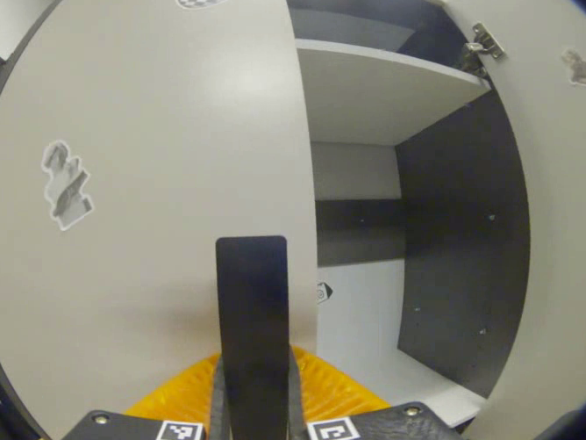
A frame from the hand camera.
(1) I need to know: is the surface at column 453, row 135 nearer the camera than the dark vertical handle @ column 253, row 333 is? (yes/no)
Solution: No.
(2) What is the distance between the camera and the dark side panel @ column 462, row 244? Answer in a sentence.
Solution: The distance between the lens and the dark side panel @ column 462, row 244 is 0.351 meters.
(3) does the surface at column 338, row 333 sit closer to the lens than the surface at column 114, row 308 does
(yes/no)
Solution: No.
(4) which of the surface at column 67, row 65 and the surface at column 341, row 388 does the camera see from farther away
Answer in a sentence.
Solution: As for the surface at column 67, row 65 and the surface at column 341, row 388, the farther away is the surface at column 67, row 65.
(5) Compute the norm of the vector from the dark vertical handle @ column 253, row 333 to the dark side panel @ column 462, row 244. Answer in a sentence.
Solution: Between the dark vertical handle @ column 253, row 333 and the dark side panel @ column 462, row 244, the distance is 0.360 meters.
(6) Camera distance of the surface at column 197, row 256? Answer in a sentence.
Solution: Measured from the camera, the surface at column 197, row 256 is 0.146 meters away.
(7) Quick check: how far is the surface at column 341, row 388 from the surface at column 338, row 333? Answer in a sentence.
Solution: In the real scene, the surface at column 341, row 388 and the surface at column 338, row 333 are separated by 0.445 meters, point to point.
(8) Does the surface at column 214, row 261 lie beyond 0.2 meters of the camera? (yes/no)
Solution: No.
